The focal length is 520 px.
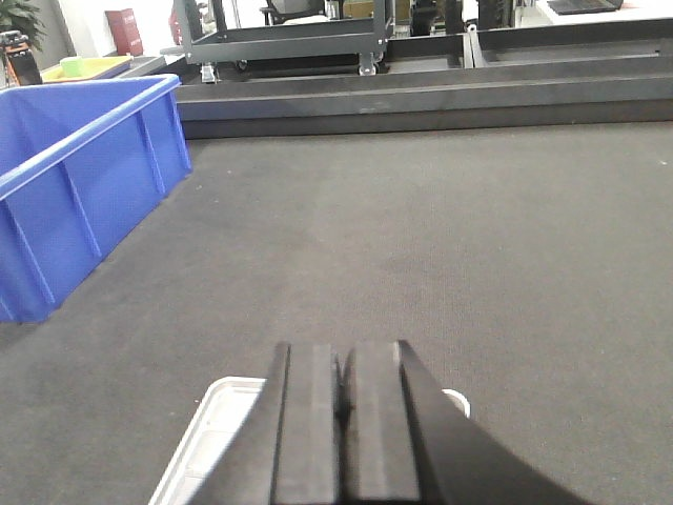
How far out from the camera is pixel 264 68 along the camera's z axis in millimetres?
1921

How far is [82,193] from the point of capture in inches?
26.11

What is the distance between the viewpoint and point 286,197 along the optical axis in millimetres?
832

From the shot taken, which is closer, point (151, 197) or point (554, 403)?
point (554, 403)

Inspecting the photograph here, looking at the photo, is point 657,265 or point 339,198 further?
point 339,198

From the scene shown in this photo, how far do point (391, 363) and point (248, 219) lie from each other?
698 millimetres

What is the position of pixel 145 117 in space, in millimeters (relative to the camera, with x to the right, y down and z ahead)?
(-291, -180, 804)

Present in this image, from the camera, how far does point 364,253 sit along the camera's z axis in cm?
66.6

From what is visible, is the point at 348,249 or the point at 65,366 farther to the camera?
the point at 348,249

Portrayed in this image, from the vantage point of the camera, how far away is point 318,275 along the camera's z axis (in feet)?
2.088

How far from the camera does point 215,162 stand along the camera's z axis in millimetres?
992

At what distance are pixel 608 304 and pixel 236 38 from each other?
5.748 ft

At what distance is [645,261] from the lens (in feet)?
1.925

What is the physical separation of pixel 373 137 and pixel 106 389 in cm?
68.2

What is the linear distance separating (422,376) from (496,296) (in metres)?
0.497

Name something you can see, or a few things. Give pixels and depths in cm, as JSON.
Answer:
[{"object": "silver tray", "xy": [210, 442], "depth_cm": 43.7}, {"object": "blue bin", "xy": [74, 189], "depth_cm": 64.1}]

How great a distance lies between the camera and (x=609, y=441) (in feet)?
1.312

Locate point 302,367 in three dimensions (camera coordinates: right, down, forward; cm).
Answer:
(-0.6, 2.5, 9.6)
